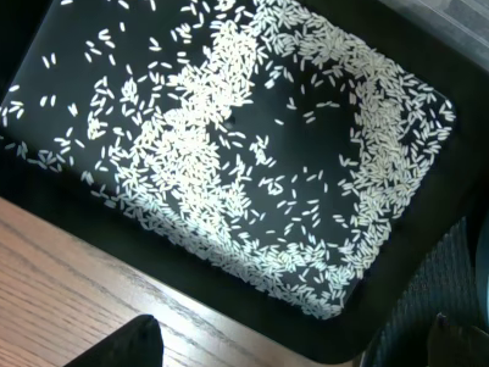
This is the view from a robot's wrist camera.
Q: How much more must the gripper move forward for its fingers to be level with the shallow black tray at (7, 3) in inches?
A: 6.5
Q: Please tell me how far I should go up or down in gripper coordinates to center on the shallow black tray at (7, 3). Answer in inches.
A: up by 2.8
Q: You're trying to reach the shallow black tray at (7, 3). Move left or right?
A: left
